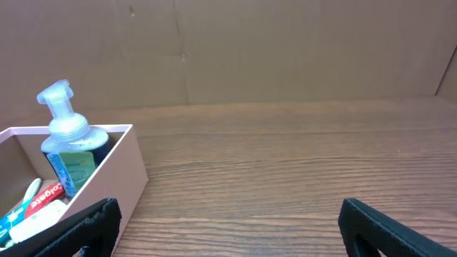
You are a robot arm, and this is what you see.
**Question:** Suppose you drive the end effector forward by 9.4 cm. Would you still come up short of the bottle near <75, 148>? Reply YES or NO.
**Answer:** YES

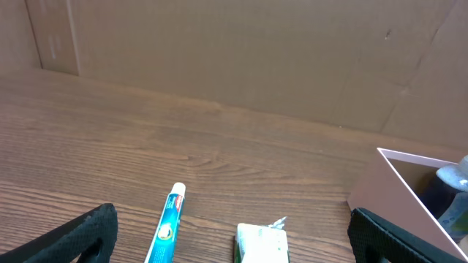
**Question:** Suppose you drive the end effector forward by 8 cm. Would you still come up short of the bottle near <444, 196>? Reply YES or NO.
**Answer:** YES

